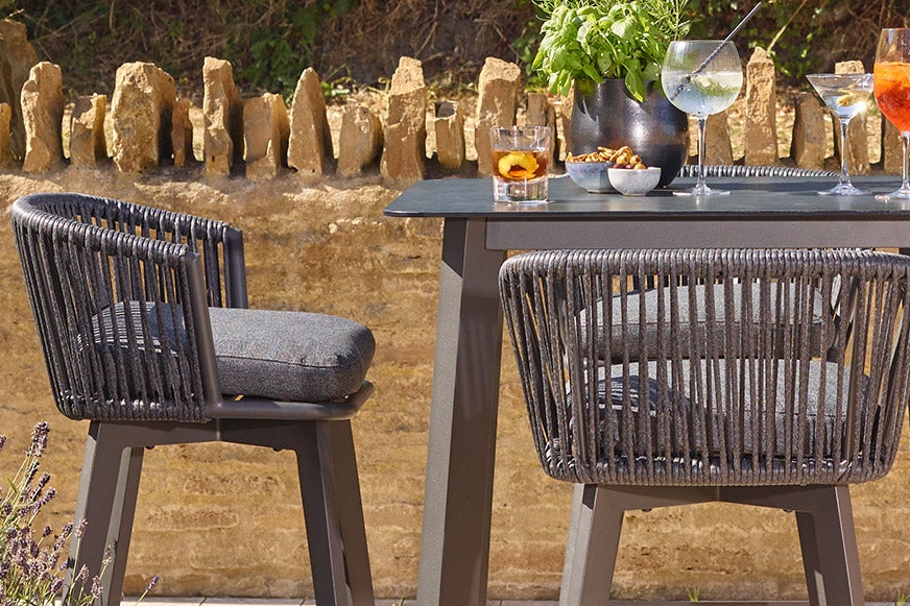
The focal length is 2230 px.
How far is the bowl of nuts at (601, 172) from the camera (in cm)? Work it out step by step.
Opposite edges: (564, 166), (650, 167)
Actual size: about 15.4 cm
Apparent size = sqrt((650 - 564)^2 + (167 - 166)^2) = 86 px
Distance = focal length * actual size / apparent size = 2230 * 15.4 / 86 = 399.3 cm
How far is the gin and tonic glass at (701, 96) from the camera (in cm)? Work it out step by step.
Opposite edges: (688, 39), (703, 199)
Actual size: about 27.8 cm
Apparent size = sqrt((703 - 688)^2 + (199 - 39)^2) = 161 px
Distance = focal length * actual size / apparent size = 2230 * 27.8 / 161 = 385.1 cm
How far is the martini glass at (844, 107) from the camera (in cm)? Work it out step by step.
Opposite edges: (840, 71), (855, 195)
Actual size: about 22.5 cm
Apparent size = sqrt((855 - 840)^2 + (195 - 71)^2) = 125 px
Distance = focal length * actual size / apparent size = 2230 * 22.5 / 125 = 401.4 cm
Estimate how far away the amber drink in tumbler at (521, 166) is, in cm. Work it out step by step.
Opposite edges: (516, 124), (516, 208)
Actual size: about 14.6 cm
Apparent size = 208 - 124 = 84 px
Distance = focal length * actual size / apparent size = 2230 * 14.6 / 84 = 387.6 cm
